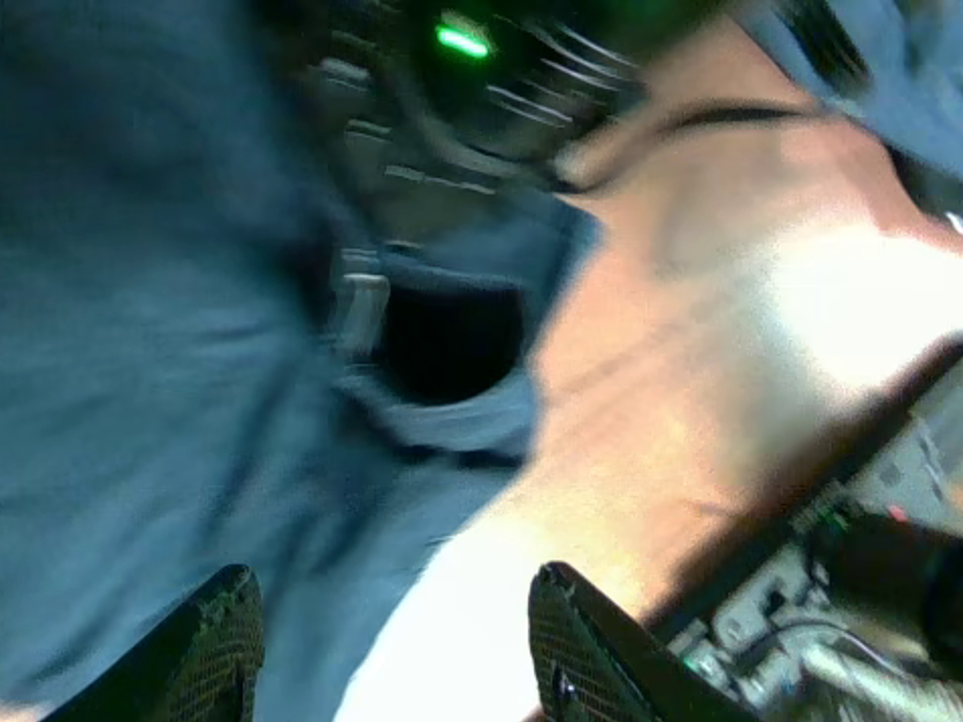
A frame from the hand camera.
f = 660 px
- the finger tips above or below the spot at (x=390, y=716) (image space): above
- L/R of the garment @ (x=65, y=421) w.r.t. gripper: left
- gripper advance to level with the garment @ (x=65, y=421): 0.14 meters
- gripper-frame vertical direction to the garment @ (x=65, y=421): down
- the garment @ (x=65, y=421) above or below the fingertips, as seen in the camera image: above
